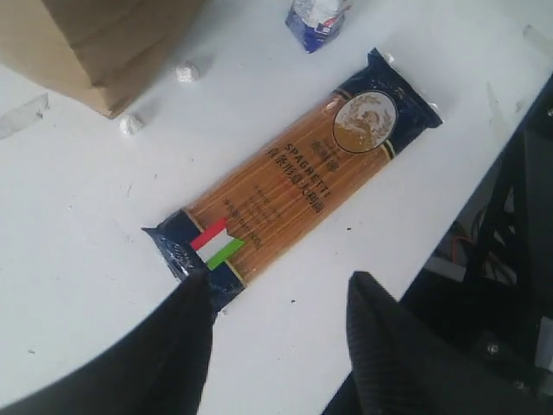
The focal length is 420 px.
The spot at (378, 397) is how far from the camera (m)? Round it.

approximately 0.10 m

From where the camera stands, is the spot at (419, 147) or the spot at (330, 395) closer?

the spot at (330, 395)

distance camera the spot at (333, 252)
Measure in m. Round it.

approximately 0.39 m

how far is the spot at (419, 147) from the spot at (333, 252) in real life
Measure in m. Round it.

approximately 0.14 m

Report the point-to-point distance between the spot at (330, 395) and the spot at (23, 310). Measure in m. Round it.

approximately 0.26 m

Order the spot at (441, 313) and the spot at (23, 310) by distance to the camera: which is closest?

the spot at (23, 310)

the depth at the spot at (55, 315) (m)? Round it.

approximately 0.34 m

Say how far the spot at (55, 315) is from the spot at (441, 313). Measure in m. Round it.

approximately 0.44 m

